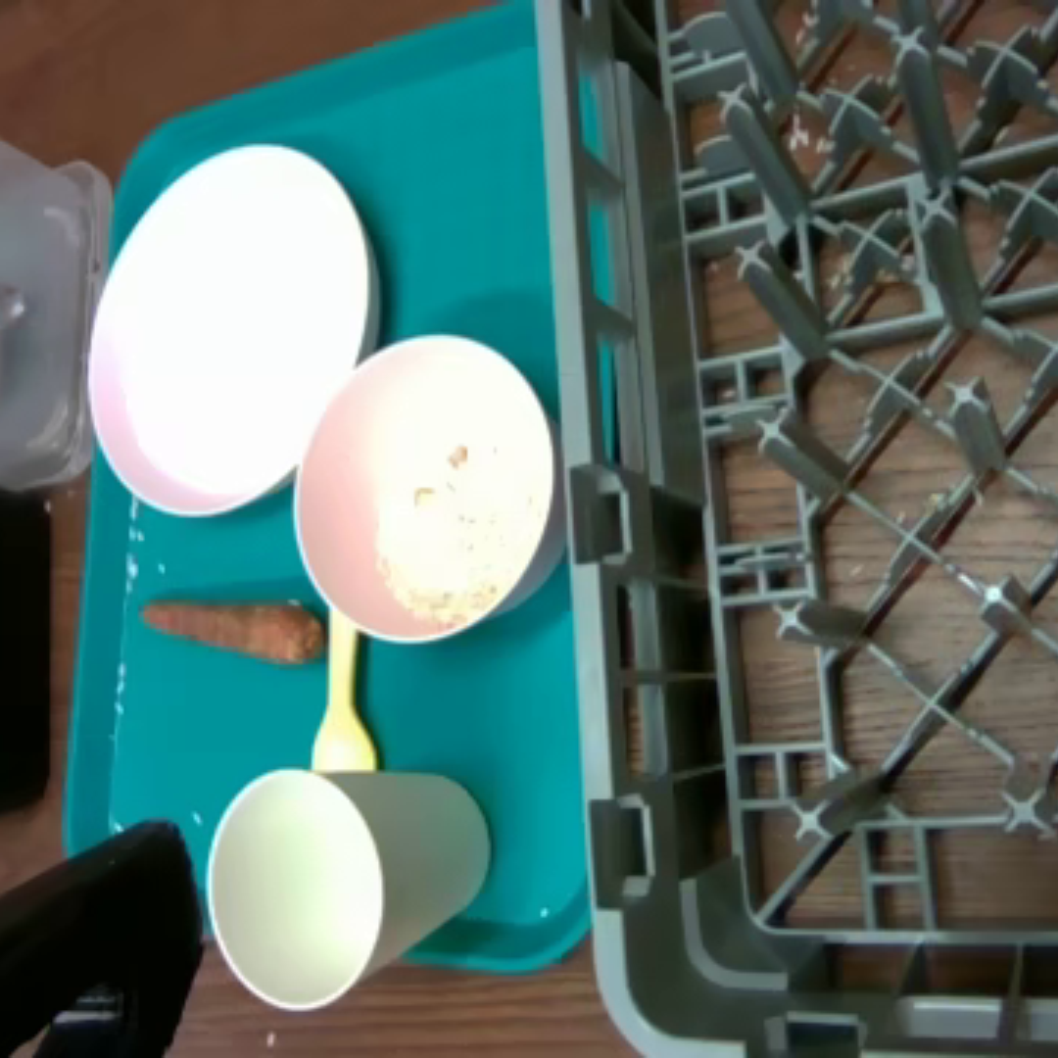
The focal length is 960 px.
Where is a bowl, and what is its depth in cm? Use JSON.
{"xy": [430, 483], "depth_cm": 41.1}
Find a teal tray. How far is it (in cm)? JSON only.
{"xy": [409, 116], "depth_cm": 46.1}
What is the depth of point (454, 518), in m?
0.402
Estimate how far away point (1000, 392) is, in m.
0.325
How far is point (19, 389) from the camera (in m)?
0.506
